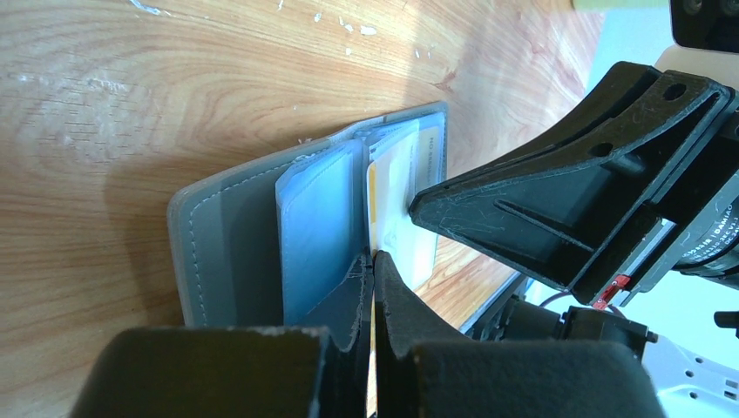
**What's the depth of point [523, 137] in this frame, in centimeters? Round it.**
36 centimeters.

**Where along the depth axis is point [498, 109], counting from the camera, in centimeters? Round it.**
Point [498, 109] sits about 28 centimeters away.

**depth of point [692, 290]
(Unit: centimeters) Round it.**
About 59 centimeters from the camera.

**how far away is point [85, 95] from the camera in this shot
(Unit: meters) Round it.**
I'd estimate 0.07 meters.

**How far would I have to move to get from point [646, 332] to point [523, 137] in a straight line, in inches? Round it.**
About 9 inches.

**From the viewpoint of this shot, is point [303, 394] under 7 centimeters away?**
yes

